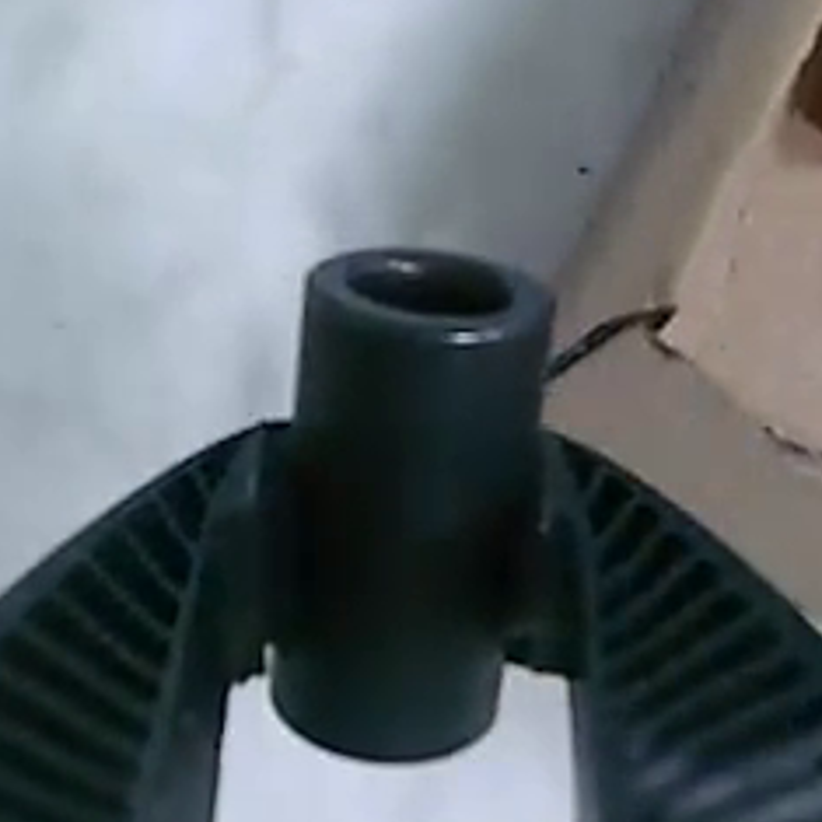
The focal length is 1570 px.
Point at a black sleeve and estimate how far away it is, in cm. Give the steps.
Pixel: (393, 592)
Opposite edges: (385, 759), (433, 251)
Span in the image = √((433 − 385)² + (759 − 251)²) = 510 px
Real span ≈ 4.2 cm
Distance from the camera = focal length × real span / span in the image = 1570 × 4.2 / 510 = 12.9 cm
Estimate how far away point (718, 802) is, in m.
0.09
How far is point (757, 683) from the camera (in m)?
0.10
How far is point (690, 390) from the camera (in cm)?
14.8
